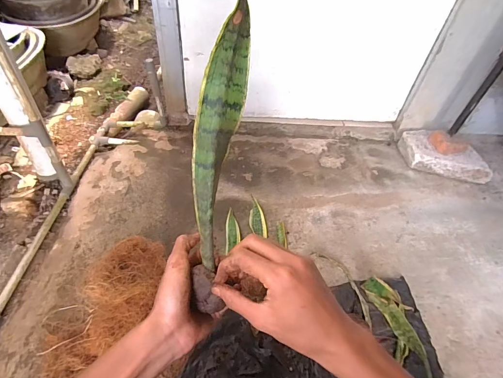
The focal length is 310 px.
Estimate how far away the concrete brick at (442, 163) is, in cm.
106.3
